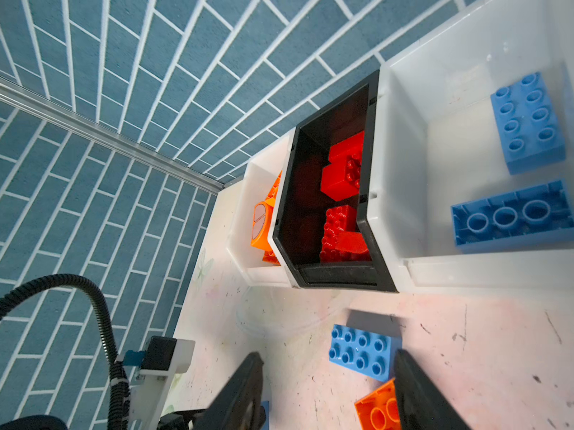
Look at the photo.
Prompt: If the gripper ignored the item closer to the image's top edge, which of the blue lego seen at [531, 138] or the blue brick seen at [264, 25] would it pick?
Response: The blue lego

Prompt: If the camera were focused on the blue brick seen at [264, 25], would switching to the blue lego seen at [531, 138] mean focusing farther away?
Response: No

Prompt: To close the sideways distance to the blue brick seen at [264, 25], should the arm shift right or left as seen by the wrist camera?
Response: Left

Prompt: Which way, left or right, should a helper shove the blue lego seen at [531, 138], as seen by the camera, so the gap between it and the gripper grows?
Response: Right

Prompt: Drawing a vertical divider line midway between the red lego seen at [340, 182] and the blue lego seen at [531, 138], which side of it is the red lego seen at [340, 182] on, left or right?
Response: Left

